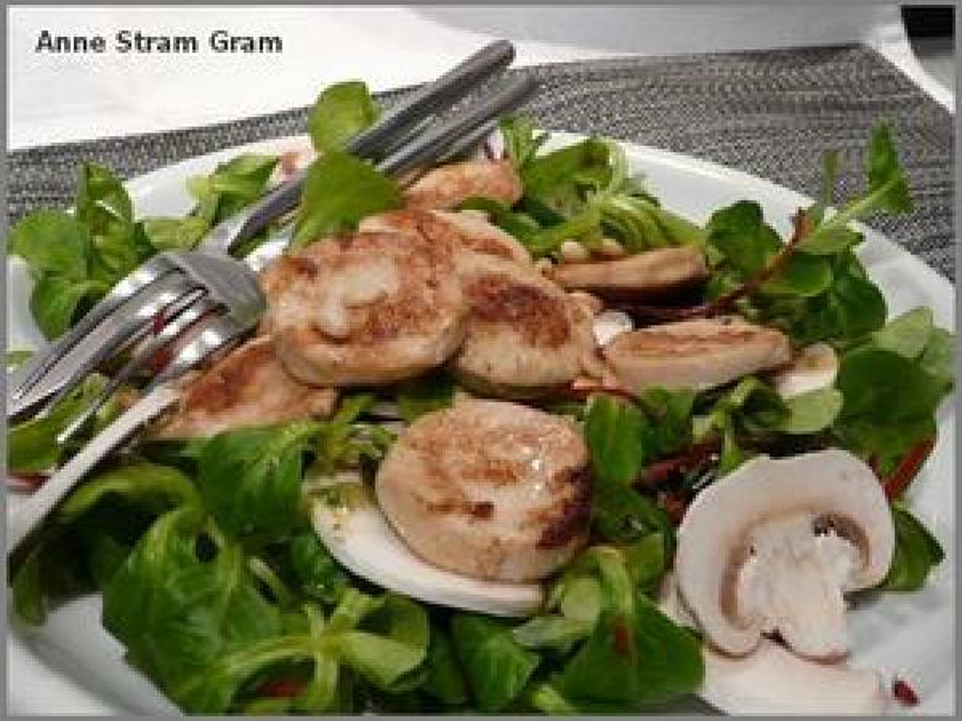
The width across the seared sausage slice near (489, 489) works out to 5 centimeters.
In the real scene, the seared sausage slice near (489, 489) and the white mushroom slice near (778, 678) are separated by 8 centimeters, point to point.
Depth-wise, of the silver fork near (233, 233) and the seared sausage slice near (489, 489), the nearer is the seared sausage slice.
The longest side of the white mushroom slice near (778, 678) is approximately 5 centimeters.
